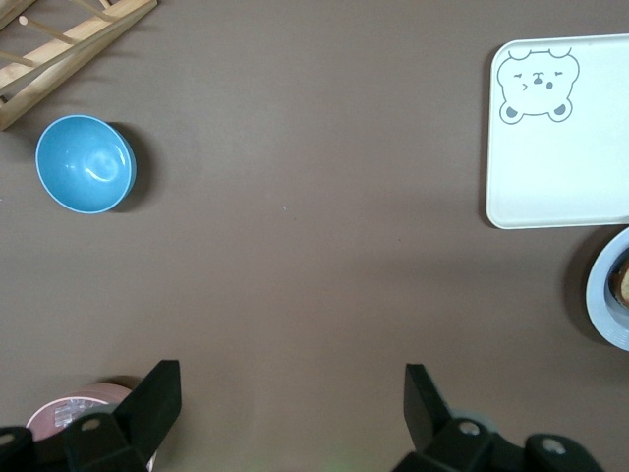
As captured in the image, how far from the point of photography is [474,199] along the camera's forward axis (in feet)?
1.90

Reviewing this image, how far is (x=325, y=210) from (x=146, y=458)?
1.580ft

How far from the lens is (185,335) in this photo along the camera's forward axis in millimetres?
629

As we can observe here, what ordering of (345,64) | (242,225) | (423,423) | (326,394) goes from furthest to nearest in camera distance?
(326,394), (242,225), (345,64), (423,423)

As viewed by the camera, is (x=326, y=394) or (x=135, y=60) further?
(x=326, y=394)

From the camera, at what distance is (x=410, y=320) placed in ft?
2.02

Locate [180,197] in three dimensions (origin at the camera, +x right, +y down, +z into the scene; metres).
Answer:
(-0.212, -0.067, 0.586)

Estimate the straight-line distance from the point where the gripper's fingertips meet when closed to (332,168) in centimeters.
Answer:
44.5

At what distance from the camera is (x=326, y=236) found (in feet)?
1.95

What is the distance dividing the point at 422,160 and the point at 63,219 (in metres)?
0.56

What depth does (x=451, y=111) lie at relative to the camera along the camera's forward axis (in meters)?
0.56

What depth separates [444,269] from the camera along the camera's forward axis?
60.0 centimetres

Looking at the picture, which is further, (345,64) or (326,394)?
(326,394)

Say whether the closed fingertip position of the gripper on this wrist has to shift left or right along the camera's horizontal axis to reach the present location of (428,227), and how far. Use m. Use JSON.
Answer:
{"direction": "right", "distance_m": 0.182}

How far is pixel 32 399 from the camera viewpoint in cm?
65.7

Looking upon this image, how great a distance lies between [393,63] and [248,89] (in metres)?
0.21

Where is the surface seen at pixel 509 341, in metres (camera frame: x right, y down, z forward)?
(0.315, 0.166, 0.621)

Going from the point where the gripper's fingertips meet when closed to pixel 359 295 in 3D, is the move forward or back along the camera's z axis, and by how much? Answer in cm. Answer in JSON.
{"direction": "forward", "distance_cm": 44.7}

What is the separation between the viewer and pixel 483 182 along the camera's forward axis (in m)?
0.57

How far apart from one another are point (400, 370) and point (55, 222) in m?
0.60

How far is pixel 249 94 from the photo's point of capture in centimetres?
55.6

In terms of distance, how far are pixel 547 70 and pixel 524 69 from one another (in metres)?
0.03

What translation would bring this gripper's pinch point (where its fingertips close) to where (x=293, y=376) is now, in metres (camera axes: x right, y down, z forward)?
(-0.030, 0.166, 0.475)

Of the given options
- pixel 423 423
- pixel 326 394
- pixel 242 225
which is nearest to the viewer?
pixel 423 423

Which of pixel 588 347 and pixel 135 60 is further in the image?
pixel 588 347

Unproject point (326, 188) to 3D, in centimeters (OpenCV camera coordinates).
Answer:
(1.4, -7.9, 57.9)

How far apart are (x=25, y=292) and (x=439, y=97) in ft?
2.38
